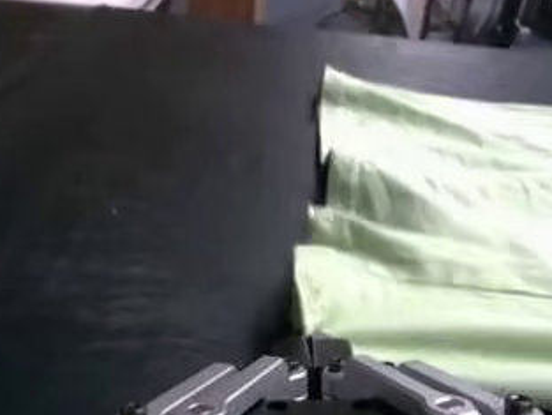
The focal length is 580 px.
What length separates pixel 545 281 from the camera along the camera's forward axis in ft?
0.918

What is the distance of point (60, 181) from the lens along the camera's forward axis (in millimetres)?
331

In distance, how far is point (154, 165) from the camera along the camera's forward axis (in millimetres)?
357

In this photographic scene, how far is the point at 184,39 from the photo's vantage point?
555 mm

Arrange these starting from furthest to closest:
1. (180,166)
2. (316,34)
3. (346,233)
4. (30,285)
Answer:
1. (316,34)
2. (180,166)
3. (346,233)
4. (30,285)

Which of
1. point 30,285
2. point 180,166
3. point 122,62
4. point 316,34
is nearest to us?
point 30,285

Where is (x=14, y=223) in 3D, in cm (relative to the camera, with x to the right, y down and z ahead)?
(-13.2, 0.8, 29.4)

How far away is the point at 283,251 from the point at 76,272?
100 mm

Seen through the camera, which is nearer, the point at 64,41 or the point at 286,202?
the point at 286,202

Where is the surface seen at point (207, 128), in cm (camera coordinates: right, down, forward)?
(-4.8, -5.5, 40.6)

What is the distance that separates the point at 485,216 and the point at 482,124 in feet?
0.397

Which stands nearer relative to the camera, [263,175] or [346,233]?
[346,233]

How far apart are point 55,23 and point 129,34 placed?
0.075 m

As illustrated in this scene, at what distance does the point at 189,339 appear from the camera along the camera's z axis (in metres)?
0.239

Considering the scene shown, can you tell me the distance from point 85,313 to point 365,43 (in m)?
0.440

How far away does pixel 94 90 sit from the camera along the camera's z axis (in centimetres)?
44.1

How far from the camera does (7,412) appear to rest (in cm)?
20.3

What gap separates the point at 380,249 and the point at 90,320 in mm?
141

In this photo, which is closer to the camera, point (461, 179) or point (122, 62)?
point (461, 179)

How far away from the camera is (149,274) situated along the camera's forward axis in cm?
27.0

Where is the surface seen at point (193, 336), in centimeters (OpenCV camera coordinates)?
(-3.4, 5.3, 24.1)

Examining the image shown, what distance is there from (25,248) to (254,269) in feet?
0.361

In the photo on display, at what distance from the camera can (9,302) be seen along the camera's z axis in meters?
0.247
